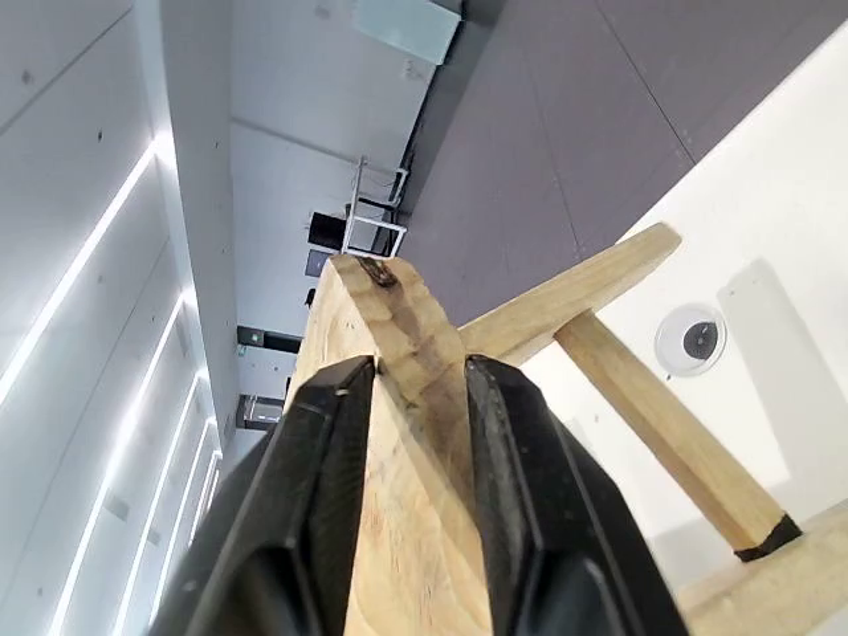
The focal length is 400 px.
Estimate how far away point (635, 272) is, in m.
0.183
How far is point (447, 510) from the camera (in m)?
0.090
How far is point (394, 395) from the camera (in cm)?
10.5
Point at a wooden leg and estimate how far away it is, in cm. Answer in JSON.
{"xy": [732, 500], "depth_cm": 14.8}
